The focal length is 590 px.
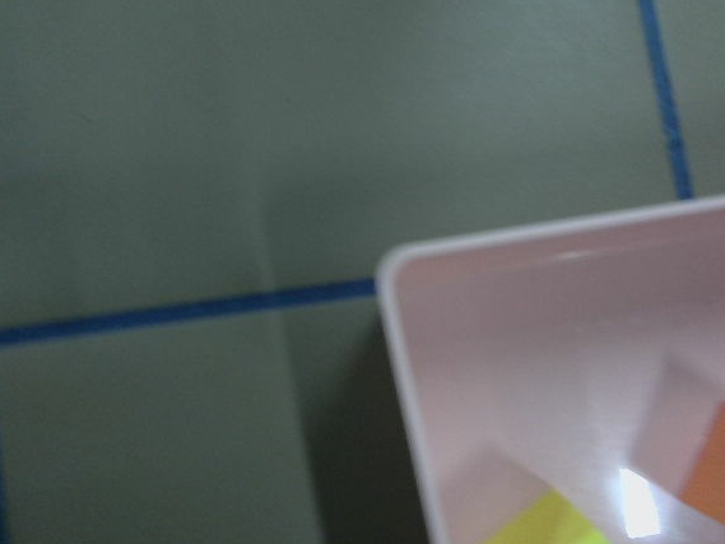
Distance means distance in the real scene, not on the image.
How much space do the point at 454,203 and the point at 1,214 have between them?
0.836ft

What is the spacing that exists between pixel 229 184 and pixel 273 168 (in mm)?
26

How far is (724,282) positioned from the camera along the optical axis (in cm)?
33.3

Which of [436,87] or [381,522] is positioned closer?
[381,522]

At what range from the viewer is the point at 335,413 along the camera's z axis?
0.327 metres

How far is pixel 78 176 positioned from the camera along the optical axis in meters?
0.336

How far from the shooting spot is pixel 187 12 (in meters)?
0.345

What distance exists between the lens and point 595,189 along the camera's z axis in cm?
33.8

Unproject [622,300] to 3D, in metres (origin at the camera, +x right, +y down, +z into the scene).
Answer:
(0.146, 0.016, 0.332)

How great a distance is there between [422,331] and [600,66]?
0.606 feet

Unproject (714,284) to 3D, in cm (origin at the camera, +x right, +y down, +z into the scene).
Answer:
(19.8, 0.7, 33.3)

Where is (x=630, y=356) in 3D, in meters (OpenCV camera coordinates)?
(0.149, 0.047, 0.329)

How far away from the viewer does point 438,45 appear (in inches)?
13.59

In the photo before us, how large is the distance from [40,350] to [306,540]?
18.1 cm

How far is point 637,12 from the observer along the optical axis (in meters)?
0.348

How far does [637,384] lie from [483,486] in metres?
0.103

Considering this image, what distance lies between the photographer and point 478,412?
32.6cm

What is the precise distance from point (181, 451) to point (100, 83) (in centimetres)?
21.3

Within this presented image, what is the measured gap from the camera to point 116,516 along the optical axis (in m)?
0.322
